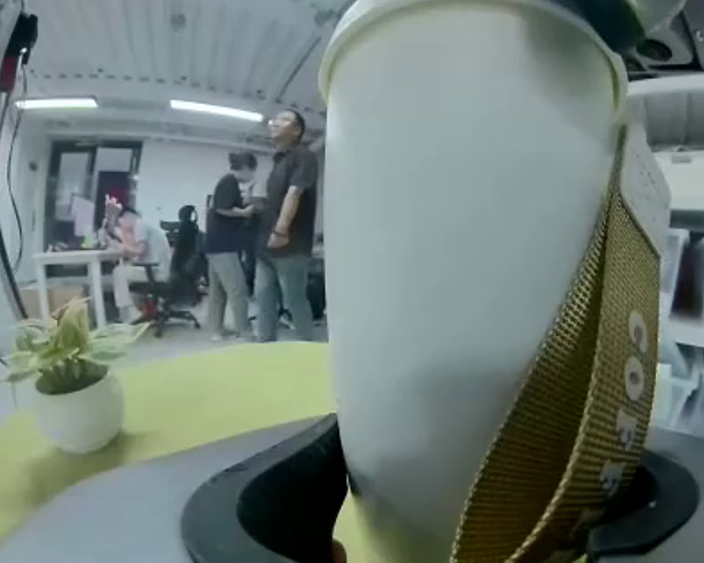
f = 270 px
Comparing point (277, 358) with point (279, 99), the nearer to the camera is point (277, 358).
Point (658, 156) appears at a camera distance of 46 cm.
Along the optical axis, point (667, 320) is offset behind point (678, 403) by 9 cm.
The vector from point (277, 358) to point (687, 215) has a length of 116 cm.
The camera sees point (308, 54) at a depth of 262 cm.
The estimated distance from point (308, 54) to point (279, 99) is 121 cm.
